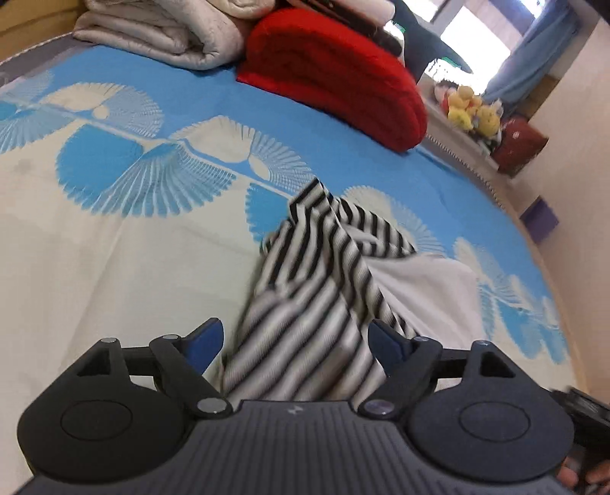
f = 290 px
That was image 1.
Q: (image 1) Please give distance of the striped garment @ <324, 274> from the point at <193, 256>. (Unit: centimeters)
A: Approximately 13.8 cm.
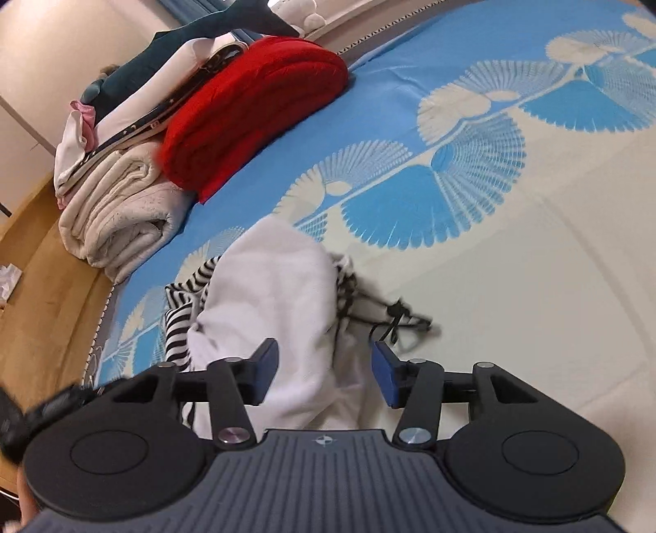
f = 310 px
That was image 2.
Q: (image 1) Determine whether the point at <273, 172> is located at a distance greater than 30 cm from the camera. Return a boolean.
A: True
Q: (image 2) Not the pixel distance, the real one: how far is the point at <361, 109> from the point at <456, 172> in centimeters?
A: 35.3 cm
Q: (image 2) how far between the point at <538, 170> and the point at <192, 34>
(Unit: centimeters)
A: Best guess: 98.1 cm.
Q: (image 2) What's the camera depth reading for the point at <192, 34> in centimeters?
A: Its depth is about 66.1 cm.
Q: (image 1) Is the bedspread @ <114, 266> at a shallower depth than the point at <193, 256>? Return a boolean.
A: True
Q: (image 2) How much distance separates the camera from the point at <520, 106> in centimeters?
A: Looks like 30.7 cm.
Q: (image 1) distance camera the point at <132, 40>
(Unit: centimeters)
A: I'd estimate 50.1 cm.
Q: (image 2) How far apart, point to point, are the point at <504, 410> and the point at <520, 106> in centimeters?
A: That's roughly 42.3 cm.
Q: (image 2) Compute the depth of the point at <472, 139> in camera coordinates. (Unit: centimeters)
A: About 33.3 cm from the camera.
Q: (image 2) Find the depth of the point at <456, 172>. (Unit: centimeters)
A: It's about 32.3 cm away.
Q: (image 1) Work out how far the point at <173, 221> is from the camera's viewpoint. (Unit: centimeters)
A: 29.9 cm or so.
